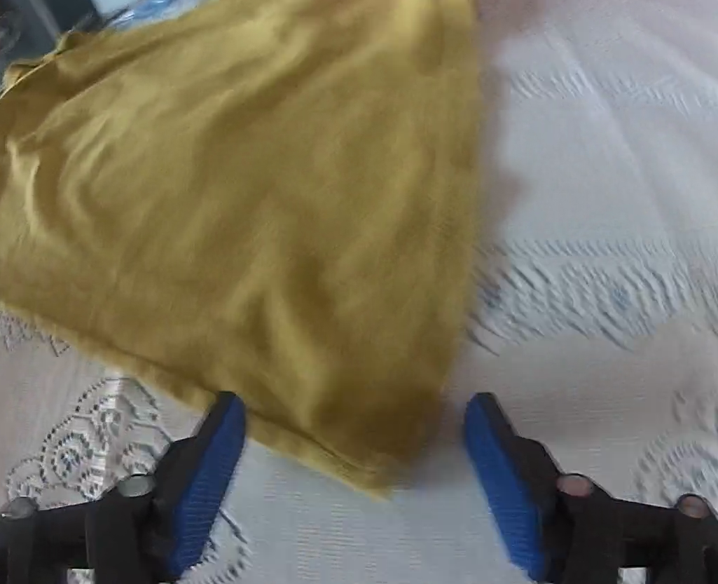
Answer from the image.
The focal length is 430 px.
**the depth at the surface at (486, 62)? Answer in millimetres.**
About 211 mm

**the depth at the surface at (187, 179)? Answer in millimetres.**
About 197 mm

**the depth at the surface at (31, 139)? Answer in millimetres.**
About 280 mm

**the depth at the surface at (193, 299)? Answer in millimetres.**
About 156 mm

